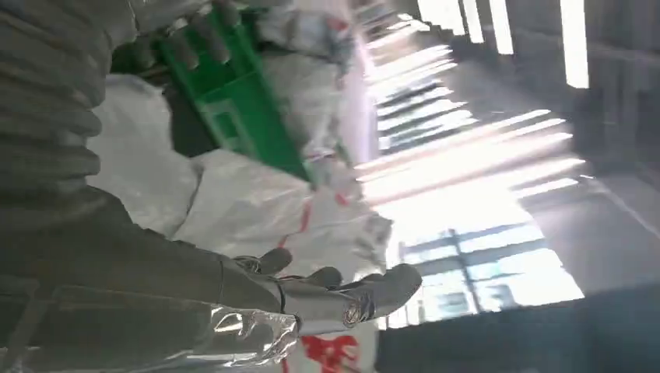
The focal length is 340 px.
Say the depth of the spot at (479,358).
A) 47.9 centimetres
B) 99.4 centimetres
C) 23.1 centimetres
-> C)
